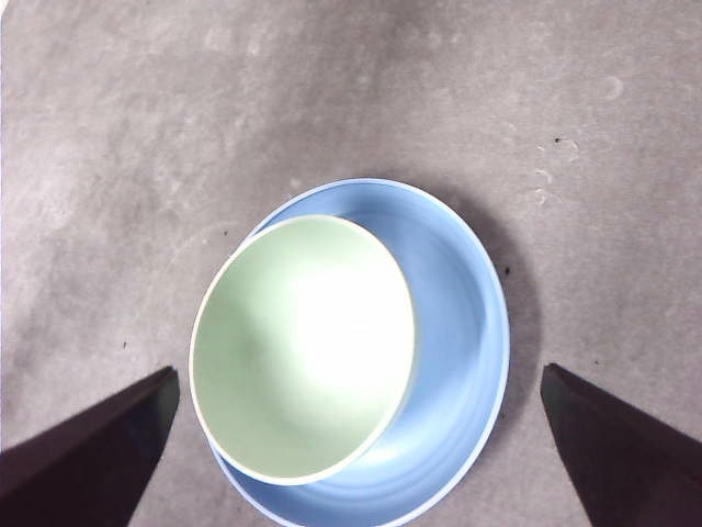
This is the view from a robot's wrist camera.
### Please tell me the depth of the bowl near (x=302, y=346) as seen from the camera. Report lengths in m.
0.286 metres

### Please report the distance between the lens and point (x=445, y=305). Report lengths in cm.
28.5 centimetres

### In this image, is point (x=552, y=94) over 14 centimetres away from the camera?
Yes

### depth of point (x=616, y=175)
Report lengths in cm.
26.6 centimetres

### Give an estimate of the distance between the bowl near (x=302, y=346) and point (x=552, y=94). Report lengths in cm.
21.0 centimetres

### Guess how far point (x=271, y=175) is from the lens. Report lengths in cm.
38.1 centimetres

